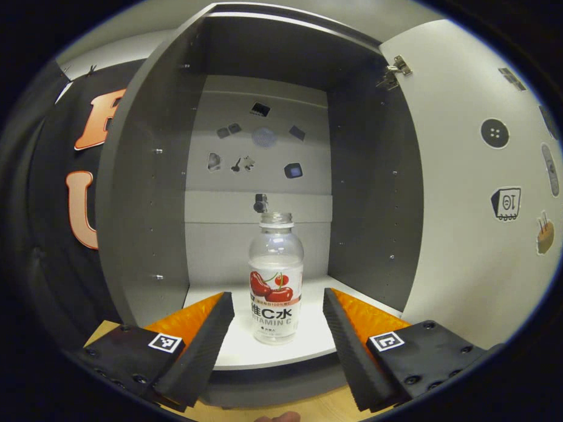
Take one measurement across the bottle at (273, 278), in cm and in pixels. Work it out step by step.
Physical size ≈ 5.9 cm
Edges: (249, 278), (302, 278)
Size in the image = 302 - 249 = 53 px
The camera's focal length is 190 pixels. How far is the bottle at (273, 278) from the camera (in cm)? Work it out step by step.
Depth = focal length * physical size / size in the image = 190 * 5.9 / 53 = 21.2 cm
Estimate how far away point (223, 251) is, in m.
0.415
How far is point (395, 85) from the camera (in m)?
0.245
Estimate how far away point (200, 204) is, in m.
0.402
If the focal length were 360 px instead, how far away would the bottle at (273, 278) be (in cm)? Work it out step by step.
Depth = focal length * physical size / size in the image = 360 * 5.9 / 53 = 40.1 cm
